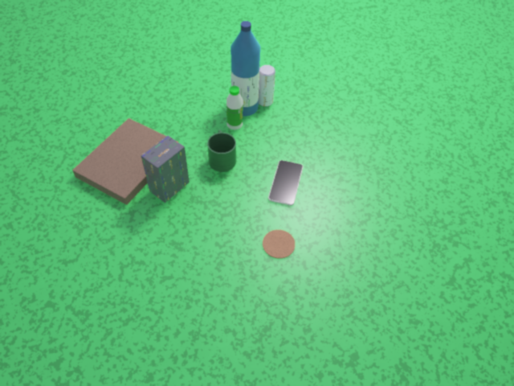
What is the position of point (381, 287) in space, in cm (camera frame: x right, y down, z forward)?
(31.5, 23.8, 119.8)

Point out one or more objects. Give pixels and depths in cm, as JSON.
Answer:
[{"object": "coaster", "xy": [279, 244], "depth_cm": 126.0}, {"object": "bottle", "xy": [234, 108], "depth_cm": 144.2}]

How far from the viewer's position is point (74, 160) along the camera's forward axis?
4.646ft

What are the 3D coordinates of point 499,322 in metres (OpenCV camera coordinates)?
(0.587, 0.313, 1.152)

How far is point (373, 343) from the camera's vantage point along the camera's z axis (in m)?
1.11

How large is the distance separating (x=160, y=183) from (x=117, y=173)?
0.540 ft

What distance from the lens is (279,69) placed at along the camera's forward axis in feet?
5.58

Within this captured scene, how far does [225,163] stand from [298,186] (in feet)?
0.73

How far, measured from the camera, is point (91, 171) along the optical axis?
1.35 m

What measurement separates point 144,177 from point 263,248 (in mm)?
398

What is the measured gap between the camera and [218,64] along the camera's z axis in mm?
1705

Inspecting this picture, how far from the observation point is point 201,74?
5.480 feet

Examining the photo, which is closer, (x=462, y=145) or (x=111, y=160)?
(x=111, y=160)

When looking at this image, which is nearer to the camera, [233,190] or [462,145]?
[233,190]

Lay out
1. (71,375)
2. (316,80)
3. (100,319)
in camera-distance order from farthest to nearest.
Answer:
(316,80) → (100,319) → (71,375)

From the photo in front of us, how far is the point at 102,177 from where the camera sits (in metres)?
1.34

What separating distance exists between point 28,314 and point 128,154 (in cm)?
50.6

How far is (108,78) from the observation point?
1.64 metres
